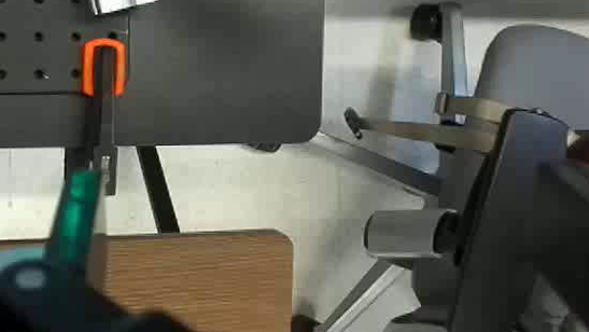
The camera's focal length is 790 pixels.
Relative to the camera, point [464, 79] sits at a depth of 149 cm.
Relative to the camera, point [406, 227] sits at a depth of 101 cm.
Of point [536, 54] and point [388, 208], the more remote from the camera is point [388, 208].
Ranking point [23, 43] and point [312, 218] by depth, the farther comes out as point [312, 218].
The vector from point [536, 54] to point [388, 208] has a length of 52 cm.
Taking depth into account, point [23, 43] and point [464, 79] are 108 cm apart.
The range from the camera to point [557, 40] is 113 cm.
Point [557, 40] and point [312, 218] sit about 57 cm from each other.
